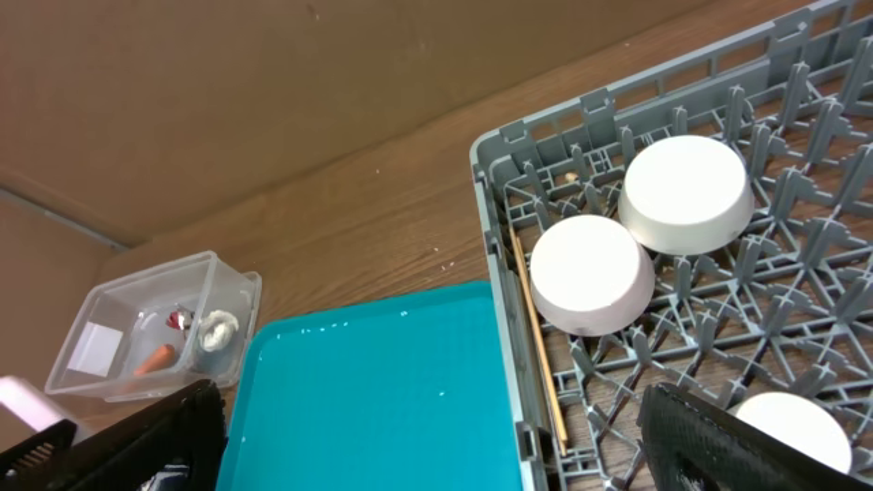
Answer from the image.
Input: Which way must you shift to be aligned with the white bowl at (686,202): left or right?
A. right
B. left
Output: A
Input: how far ahead of the gripper tips is the grey dish rack at (753,326) along its axis
A. 25.2 centimeters
B. 2.8 centimeters
C. 12.2 centimeters
D. 5.9 centimeters
Output: A
Input: How far must you still advance to be level with the white bowl at (686,202)?
A. 30.0 centimeters
B. 60.5 centimeters
Output: A
Input: Lateral offset direction of the grey dish rack at (753,326) relative to the TCP: left or right?
A. left
B. right
Output: B
